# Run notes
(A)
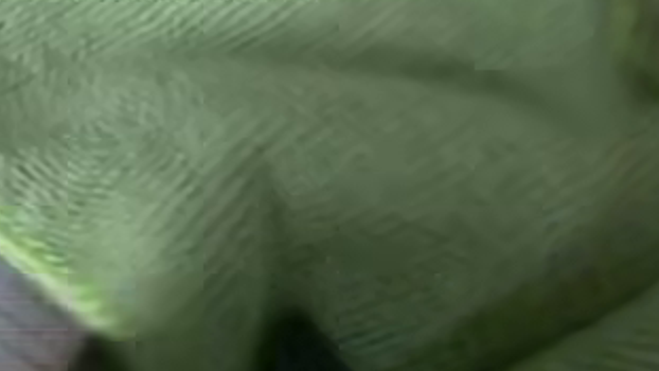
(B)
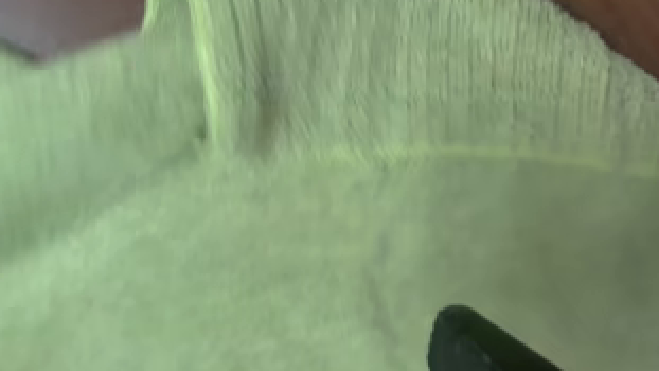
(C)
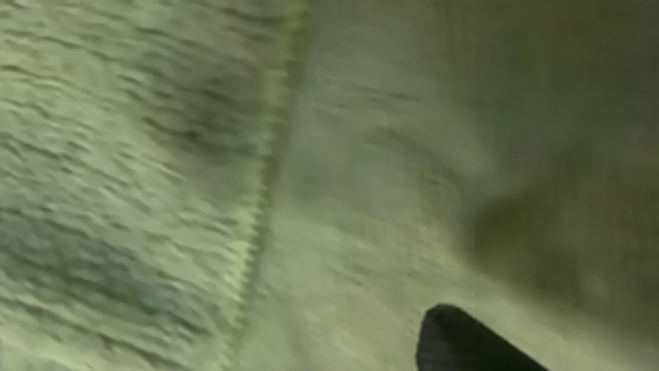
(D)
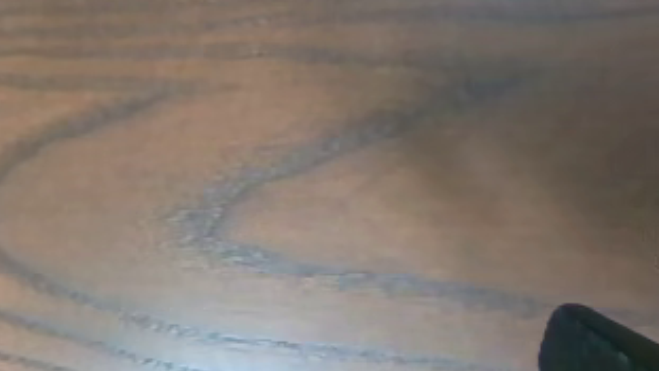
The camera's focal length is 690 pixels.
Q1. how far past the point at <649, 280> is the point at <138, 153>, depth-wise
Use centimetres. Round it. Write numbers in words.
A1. four centimetres

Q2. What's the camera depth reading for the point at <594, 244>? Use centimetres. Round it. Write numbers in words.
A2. nineteen centimetres

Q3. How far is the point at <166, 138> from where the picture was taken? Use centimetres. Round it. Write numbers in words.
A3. twenty-three centimetres

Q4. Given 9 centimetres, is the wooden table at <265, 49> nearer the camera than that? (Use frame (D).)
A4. no

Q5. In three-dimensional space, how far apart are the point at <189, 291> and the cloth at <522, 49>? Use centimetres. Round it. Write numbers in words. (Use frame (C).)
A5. seven centimetres

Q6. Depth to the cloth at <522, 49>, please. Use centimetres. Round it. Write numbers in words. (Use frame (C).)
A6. ten centimetres

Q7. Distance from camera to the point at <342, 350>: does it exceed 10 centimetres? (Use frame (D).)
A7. yes

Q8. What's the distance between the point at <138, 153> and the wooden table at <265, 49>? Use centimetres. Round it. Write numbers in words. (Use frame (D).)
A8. six centimetres

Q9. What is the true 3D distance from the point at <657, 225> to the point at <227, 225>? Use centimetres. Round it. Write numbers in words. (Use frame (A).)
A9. seven centimetres

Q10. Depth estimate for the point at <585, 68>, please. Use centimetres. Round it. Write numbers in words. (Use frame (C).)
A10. ten centimetres

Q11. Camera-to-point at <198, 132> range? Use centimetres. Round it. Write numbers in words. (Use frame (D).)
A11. twenty-two centimetres

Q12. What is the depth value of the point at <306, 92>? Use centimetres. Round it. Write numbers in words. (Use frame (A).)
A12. eleven centimetres

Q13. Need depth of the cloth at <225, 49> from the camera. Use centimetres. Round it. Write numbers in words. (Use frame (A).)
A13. eleven centimetres

